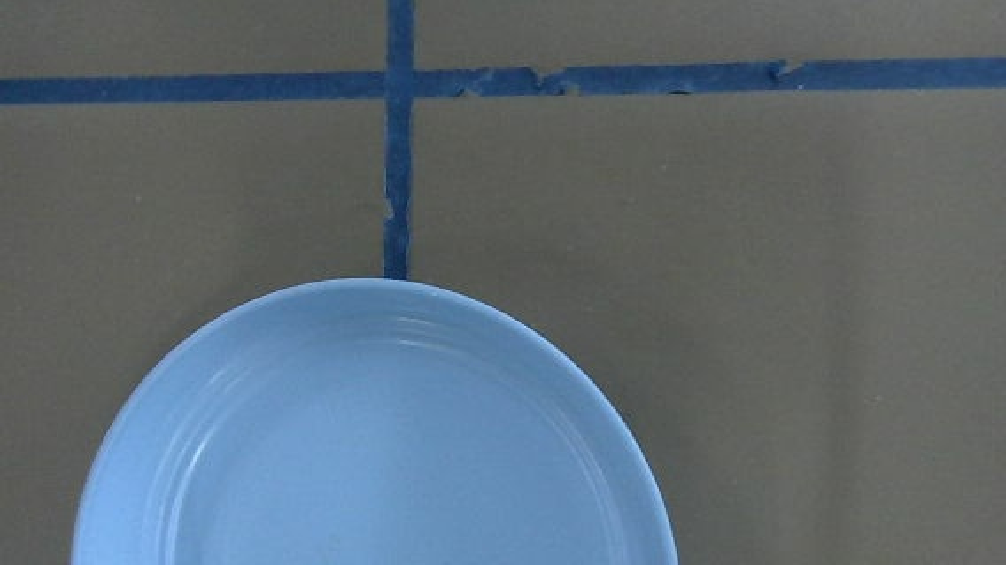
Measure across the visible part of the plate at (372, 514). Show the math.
Real span ~ 18.9 cm
Edges: (82, 506), (663, 506)
Apparent span = 663 - 82 = 581 px
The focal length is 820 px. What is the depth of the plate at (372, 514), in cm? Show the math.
Depth = focal length * real span / apparent span = 820 * 18.9 / 581 = 26.7 cm
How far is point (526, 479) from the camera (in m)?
0.272
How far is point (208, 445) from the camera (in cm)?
27.9
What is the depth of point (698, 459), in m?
0.268
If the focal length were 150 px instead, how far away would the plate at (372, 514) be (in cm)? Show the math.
Depth = focal length * real span / apparent span = 150 * 18.9 / 581 = 4.9 cm
